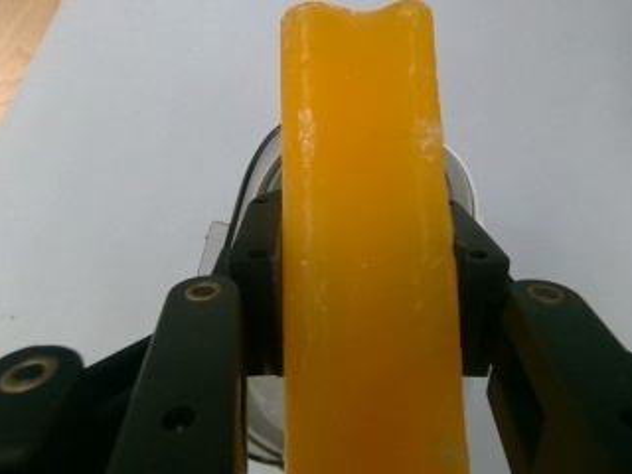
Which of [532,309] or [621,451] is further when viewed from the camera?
[532,309]

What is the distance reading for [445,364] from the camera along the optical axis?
0.075 meters

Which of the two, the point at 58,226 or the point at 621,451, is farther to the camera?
the point at 58,226

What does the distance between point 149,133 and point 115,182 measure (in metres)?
0.031

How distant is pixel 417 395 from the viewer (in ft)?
0.244

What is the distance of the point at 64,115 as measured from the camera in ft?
0.755

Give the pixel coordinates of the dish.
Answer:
(265, 178)

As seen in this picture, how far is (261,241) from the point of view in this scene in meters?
0.088

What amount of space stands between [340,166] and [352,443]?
49 millimetres

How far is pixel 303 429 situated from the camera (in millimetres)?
74

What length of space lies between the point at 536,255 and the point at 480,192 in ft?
0.125

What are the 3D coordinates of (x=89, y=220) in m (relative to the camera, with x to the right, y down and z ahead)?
(-0.113, -0.008, 0.215)

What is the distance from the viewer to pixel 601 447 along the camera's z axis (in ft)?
0.155

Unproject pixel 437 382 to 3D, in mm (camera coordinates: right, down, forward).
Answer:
(21, 25, 75)

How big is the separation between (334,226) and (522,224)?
5.90 inches

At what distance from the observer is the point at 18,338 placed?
0.204m

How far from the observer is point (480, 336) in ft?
0.273
